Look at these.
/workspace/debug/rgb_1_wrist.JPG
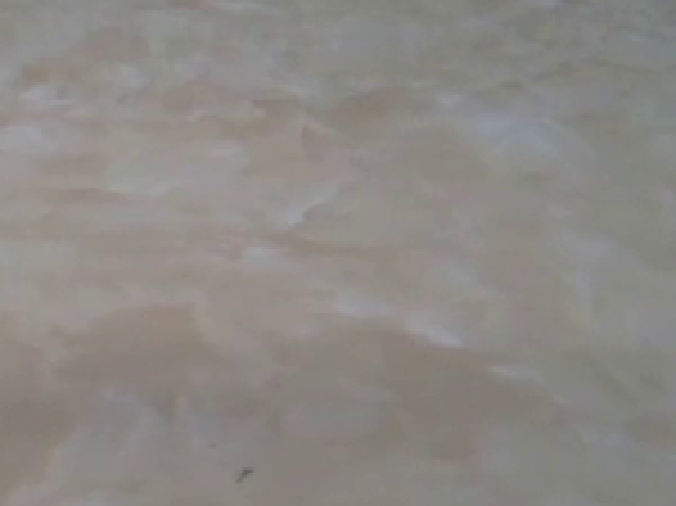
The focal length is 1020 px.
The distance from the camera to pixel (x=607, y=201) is 304 mm.
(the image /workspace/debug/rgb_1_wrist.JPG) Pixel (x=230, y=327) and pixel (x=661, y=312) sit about 109 mm from each other.
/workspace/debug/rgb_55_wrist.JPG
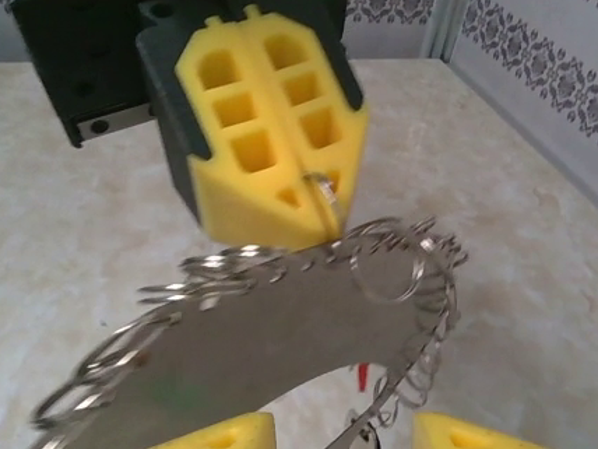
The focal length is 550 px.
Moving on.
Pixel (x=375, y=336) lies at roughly 162 mm from the camera.
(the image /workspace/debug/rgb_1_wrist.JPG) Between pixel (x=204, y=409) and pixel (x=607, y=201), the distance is 139 mm.
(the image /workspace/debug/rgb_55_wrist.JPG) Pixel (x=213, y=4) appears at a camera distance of 152 mm.
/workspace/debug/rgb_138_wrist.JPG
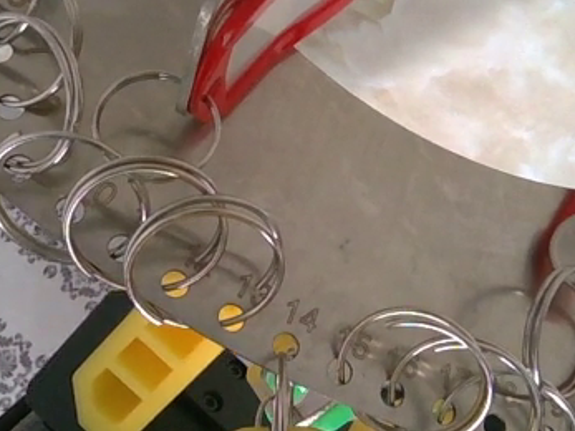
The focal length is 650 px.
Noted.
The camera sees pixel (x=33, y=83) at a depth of 101 mm.
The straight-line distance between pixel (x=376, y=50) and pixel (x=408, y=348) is 168 mm.
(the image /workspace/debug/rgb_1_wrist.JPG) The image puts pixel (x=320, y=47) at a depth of 355 mm.
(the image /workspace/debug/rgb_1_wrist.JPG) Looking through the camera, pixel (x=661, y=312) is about 270 mm away.
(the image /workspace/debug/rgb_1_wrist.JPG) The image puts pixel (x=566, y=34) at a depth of 377 mm.
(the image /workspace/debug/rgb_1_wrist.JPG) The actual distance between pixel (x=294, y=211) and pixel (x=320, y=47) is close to 91 mm.
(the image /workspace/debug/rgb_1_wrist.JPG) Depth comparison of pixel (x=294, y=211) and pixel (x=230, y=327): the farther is pixel (x=294, y=211).
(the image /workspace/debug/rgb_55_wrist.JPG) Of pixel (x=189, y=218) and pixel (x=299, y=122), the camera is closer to pixel (x=299, y=122).
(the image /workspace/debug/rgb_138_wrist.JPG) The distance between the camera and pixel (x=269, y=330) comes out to 101 mm.
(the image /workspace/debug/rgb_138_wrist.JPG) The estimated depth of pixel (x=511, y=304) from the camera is 114 mm.
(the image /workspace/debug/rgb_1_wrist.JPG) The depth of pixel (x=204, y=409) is 227 mm.
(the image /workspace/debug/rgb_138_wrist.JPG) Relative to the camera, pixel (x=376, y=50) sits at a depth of 246 mm.
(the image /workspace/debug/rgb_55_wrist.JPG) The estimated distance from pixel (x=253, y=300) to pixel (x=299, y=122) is 48 mm.
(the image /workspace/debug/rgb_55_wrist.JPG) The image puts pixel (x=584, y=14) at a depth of 647 mm.
